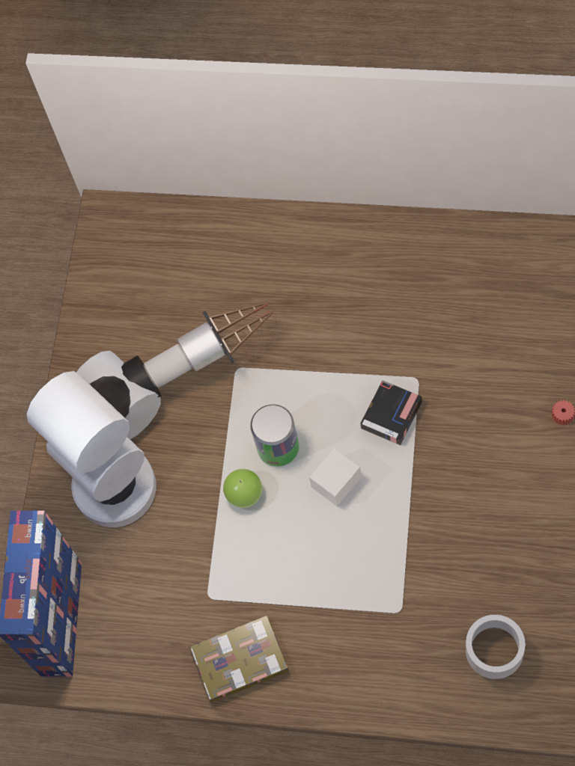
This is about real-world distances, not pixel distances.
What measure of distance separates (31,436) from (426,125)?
153.7cm

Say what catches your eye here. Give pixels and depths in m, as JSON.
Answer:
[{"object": "block", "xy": [335, 476], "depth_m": 2.626}]

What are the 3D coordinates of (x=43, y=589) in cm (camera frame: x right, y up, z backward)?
(-37.5, -31.8, -239.9)

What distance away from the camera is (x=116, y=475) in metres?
2.520

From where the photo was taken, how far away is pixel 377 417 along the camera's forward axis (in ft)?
8.823

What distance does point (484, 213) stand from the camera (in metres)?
2.863

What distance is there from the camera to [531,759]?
132.41 inches

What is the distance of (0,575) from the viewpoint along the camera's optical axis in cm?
364.0

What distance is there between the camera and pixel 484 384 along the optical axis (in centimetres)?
272.7

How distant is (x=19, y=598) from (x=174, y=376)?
507mm

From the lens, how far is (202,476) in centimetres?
270.5

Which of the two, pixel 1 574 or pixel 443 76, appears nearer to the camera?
pixel 443 76

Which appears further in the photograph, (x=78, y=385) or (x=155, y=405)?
(x=155, y=405)

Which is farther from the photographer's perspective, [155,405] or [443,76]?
[155,405]

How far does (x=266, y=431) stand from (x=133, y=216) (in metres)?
0.568

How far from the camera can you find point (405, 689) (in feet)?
8.286

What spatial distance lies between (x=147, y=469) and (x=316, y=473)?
0.293 metres

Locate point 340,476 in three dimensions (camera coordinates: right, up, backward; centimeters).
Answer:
(8.9, -15.7, -262.6)
